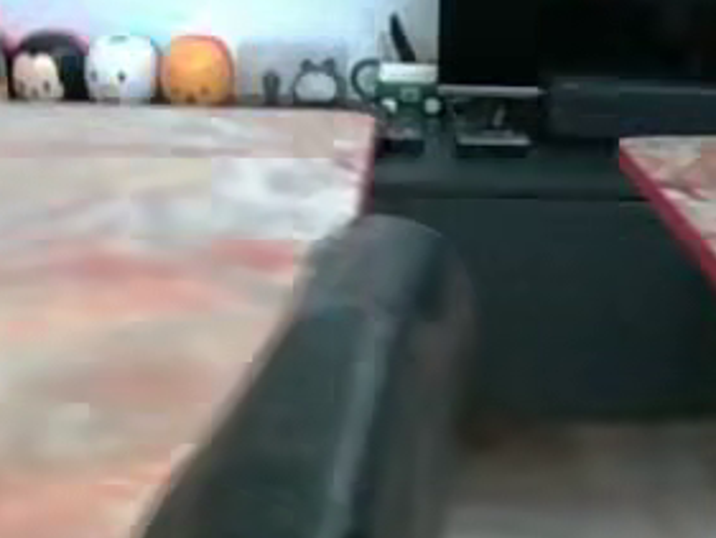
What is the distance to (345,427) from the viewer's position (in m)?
0.07

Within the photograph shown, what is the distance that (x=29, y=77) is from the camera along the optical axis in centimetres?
154.0

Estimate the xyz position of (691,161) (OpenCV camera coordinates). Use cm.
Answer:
(26.5, -8.5, 78.5)

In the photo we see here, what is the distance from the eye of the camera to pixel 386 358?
7.3 centimetres

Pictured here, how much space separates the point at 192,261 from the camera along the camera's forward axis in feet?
1.96

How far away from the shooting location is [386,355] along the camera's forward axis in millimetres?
73

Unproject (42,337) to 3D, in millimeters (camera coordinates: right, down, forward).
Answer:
(-145, 32, 508)

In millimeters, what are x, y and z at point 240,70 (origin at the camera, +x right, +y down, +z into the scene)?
(-174, -305, 1620)

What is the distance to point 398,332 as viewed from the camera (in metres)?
0.08

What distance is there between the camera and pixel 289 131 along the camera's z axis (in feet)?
2.85

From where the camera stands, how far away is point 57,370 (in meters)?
0.47

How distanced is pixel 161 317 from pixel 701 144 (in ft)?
1.67

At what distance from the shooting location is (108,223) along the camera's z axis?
25.96 inches
